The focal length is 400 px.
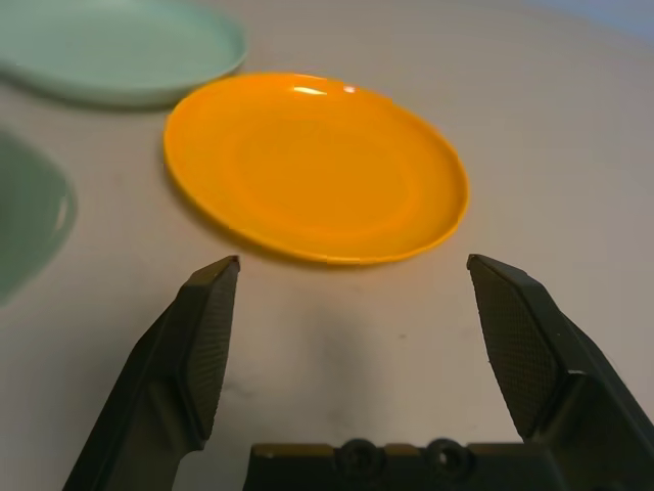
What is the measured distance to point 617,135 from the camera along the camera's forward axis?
396 millimetres

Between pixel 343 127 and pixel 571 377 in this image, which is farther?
pixel 343 127

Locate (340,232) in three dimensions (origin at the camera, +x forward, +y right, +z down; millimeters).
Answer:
(234, 11, -7)

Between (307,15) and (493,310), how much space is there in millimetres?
426

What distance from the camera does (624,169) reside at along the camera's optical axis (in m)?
0.36

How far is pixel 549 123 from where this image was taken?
1.268ft

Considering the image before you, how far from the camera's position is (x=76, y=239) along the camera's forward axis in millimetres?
199

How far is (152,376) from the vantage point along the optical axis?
0.08 m

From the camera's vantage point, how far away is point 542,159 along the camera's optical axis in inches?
13.40

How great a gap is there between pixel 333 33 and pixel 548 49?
29.3cm

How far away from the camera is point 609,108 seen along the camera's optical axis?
16.96 inches

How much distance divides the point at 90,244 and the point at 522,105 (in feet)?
1.31

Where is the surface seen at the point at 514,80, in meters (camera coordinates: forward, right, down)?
(0.437, 0.211, -0.180)

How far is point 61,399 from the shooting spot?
0.15 meters

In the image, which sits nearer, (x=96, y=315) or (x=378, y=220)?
(x=96, y=315)

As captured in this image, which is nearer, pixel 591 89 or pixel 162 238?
pixel 162 238

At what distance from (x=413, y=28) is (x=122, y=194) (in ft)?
1.32

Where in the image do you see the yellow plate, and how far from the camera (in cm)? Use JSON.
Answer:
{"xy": [314, 163], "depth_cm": 26.9}
